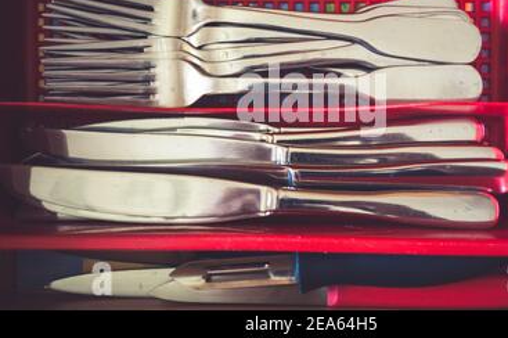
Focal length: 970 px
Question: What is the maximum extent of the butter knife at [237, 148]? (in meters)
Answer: Probably 0.218m.

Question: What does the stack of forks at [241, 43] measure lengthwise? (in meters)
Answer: Estimated 0.200m.

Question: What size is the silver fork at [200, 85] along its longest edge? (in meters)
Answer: My estimate is 0.201m.

